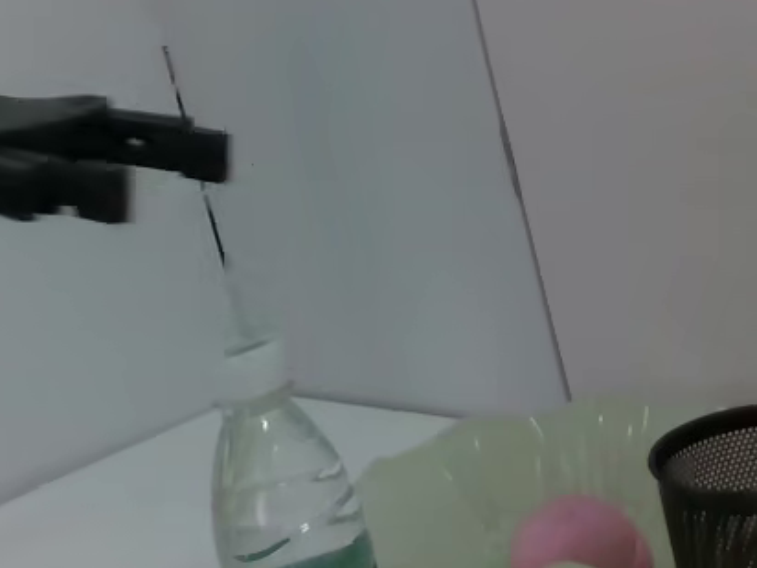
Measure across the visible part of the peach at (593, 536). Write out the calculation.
True size ≈ 5.9 cm
Endpoints: (510, 545), (640, 531)
Size in pixels = sqrt((640 - 510)^2 + (545 - 531)^2) = 131 px
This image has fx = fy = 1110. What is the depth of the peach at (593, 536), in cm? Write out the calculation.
Distance from the camera = focal length * true size / size in pixels = 1110 * 5.9 / 131 = 50.0 cm
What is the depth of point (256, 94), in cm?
92.9
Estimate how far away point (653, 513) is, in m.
0.565
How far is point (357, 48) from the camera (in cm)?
80.7
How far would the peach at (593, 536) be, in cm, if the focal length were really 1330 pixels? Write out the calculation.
Distance from the camera = focal length * true size / size in pixels = 1330 * 5.9 / 131 = 59.9 cm
